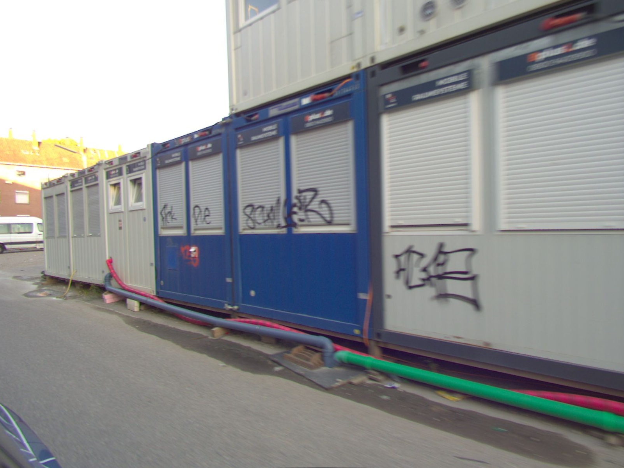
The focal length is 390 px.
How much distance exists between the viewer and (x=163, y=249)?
7.08 meters

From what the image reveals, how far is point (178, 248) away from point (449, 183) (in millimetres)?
4846

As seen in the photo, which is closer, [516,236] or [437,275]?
[516,236]

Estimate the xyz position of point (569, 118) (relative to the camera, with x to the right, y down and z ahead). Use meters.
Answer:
(1.92, -0.83, 2.84)

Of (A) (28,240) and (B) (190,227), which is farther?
(A) (28,240)

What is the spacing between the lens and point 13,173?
46687 mm

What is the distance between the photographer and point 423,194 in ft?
11.9

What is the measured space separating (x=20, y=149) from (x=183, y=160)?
56.0 meters

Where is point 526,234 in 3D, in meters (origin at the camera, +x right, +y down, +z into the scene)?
(1.73, 0.00, 3.07)

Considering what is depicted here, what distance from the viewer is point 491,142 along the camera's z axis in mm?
3225

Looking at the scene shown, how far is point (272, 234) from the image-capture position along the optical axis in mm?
5108

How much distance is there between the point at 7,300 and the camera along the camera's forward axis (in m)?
9.59

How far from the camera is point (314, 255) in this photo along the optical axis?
4.63m

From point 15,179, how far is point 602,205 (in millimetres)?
58012

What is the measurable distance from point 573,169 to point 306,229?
2816 mm

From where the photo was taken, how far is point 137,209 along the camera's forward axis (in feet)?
25.5

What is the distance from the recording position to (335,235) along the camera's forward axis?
14.5 feet

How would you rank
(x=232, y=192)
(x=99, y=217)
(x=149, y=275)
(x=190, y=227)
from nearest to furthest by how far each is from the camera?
(x=232, y=192) < (x=190, y=227) < (x=149, y=275) < (x=99, y=217)

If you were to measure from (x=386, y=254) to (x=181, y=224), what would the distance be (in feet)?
13.2

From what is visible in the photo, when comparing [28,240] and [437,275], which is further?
[28,240]

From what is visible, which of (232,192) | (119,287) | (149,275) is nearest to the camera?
(232,192)

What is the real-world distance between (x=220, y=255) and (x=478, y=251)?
3839 millimetres

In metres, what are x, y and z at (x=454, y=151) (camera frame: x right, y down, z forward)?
(1.27, -0.72, 3.43)
